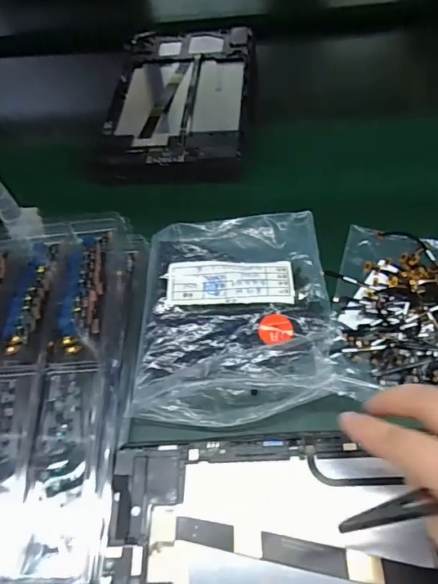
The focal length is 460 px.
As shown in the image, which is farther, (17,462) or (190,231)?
(190,231)

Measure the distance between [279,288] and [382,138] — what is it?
24.5 centimetres

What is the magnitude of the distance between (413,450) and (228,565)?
0.121 meters

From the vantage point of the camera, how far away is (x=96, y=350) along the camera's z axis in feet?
1.064

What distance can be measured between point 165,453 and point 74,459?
2.20 inches

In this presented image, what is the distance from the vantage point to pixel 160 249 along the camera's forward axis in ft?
1.299

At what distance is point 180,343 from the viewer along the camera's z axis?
34.1 centimetres

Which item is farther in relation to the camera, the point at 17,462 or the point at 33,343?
the point at 33,343

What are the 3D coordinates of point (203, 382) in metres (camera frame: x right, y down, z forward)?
(-0.010, 0.057, 0.291)

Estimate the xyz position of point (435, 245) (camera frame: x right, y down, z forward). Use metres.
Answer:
(0.177, -0.038, 0.373)

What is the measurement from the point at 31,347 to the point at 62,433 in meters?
0.073

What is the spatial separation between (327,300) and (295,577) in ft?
0.612

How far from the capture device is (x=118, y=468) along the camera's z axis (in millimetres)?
281

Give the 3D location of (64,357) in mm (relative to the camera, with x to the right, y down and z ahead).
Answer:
(-109, 46, 321)

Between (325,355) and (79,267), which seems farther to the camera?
(79,267)

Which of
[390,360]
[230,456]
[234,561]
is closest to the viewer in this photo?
[234,561]

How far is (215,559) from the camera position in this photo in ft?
0.820

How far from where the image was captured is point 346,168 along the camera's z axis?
45.9 cm

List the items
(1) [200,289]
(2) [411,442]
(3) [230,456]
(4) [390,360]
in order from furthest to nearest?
(1) [200,289] > (4) [390,360] > (3) [230,456] > (2) [411,442]

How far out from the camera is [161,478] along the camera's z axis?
0.905ft

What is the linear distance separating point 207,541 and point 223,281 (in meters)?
0.179

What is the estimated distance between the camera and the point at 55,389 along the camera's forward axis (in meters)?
0.308

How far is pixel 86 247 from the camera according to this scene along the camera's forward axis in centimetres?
37.7
